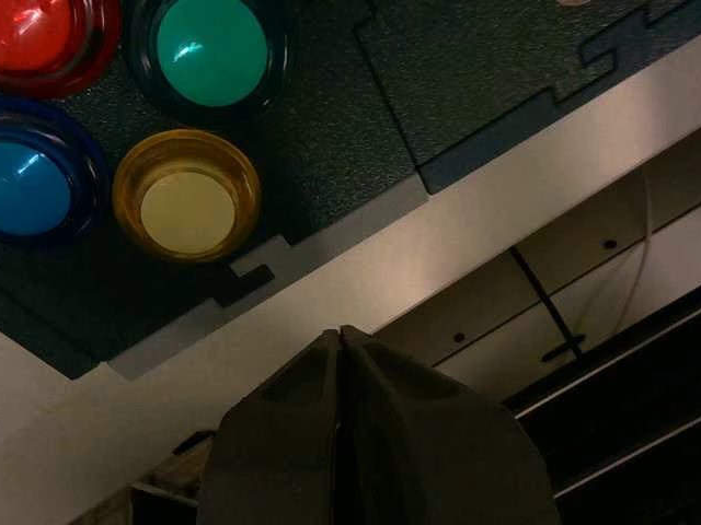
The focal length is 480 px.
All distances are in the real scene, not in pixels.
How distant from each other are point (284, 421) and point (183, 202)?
0.181 ft

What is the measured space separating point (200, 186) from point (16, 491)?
0.920 ft

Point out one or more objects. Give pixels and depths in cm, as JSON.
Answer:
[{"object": "yellow button", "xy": [188, 207], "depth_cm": 10.6}]

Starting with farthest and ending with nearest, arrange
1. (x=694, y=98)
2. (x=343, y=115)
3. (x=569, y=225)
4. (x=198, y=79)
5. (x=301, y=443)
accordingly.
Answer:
1. (x=569, y=225)
2. (x=694, y=98)
3. (x=343, y=115)
4. (x=198, y=79)
5. (x=301, y=443)

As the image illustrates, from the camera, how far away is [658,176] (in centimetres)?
39.6

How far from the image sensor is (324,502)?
0.07 metres

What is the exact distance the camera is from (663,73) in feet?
0.76

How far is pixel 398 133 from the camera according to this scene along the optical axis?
12.2cm

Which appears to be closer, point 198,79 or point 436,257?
point 198,79

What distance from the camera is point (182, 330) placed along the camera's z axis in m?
0.13

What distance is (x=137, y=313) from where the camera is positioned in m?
0.12

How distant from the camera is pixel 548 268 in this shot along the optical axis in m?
0.41

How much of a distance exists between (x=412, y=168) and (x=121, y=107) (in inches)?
2.86

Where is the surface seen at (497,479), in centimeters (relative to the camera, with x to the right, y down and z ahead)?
(2.1, 3.2, 7.1)

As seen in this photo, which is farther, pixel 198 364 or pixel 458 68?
pixel 198 364

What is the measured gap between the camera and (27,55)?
7.9 cm

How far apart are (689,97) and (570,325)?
23.4 centimetres

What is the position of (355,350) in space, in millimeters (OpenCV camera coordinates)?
(1, 22, 116)
